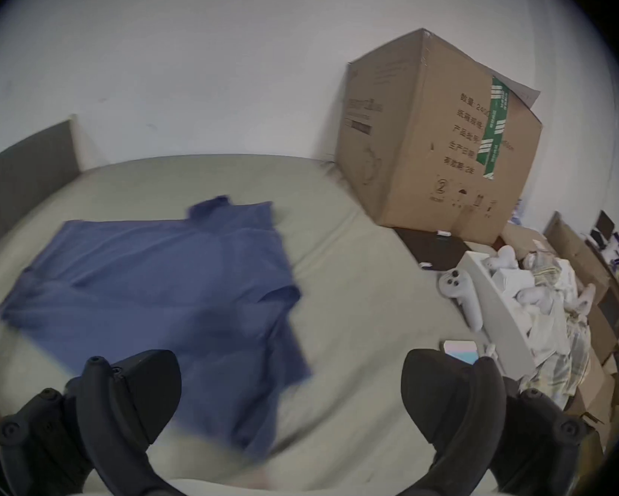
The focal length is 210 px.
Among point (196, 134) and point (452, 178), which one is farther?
point (196, 134)

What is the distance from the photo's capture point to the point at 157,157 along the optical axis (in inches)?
32.52

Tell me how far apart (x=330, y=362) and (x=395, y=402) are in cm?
9.5

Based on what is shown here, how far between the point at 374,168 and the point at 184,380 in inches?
23.80

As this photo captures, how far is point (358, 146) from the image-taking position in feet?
2.206

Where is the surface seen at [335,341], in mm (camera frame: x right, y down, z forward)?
(35, 117, 251)

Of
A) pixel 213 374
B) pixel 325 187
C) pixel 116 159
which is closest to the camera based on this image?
pixel 213 374

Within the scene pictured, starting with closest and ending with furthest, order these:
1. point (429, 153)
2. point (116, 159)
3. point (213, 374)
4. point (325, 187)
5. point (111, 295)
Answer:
point (213, 374) → point (111, 295) → point (429, 153) → point (325, 187) → point (116, 159)

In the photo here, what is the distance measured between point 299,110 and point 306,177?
0.396m

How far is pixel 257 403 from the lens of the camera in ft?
0.570

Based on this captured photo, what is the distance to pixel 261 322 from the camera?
0.255 m

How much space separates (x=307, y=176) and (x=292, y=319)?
57.6 cm

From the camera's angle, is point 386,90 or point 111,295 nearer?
point 111,295

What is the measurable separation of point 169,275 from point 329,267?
0.863 feet

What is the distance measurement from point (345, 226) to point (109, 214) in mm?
603

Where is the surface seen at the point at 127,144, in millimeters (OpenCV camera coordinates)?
(-952, -572, 762)

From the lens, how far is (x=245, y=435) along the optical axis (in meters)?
0.144

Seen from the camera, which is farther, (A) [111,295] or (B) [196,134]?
(B) [196,134]

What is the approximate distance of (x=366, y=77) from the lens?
0.561m

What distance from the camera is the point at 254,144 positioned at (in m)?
0.911

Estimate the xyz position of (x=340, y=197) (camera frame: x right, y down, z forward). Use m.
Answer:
(0.093, -0.150, 0.621)

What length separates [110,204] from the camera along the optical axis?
1.384 feet

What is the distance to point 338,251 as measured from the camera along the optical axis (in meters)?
0.402
